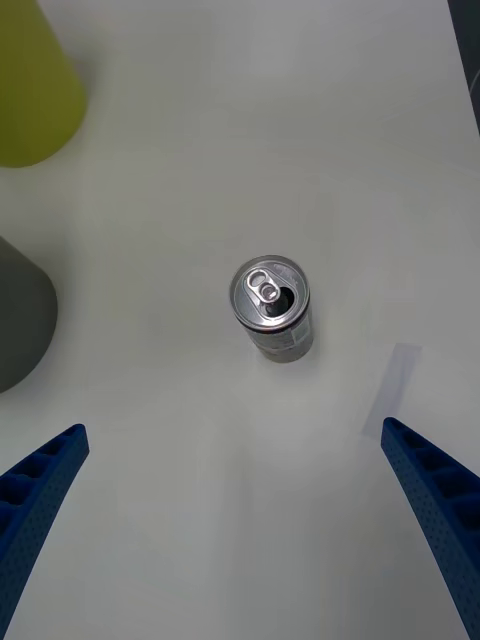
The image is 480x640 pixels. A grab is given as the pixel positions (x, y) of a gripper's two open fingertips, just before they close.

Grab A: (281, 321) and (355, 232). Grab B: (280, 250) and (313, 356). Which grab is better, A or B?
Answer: B

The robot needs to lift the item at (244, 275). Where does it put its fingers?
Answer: [[226, 325], [323, 287]]

